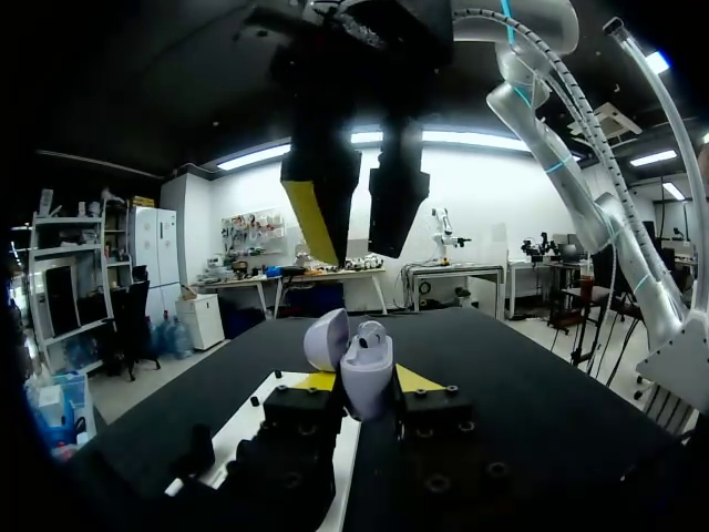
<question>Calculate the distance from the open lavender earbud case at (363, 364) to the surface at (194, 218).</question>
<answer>4.00 metres.</answer>
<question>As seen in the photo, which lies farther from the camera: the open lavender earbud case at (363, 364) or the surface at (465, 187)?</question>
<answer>The surface at (465, 187).</answer>
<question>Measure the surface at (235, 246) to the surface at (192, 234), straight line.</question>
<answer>0.77 metres.</answer>
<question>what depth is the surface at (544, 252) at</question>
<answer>2.48 metres.</answer>
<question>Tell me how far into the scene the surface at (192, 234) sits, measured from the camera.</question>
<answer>2.77 metres.</answer>
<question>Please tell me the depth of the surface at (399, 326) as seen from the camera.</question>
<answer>0.59 metres.</answer>
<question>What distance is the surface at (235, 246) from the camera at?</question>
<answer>3.17 metres.</answer>
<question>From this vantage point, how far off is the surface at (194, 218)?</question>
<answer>2.82 metres.</answer>
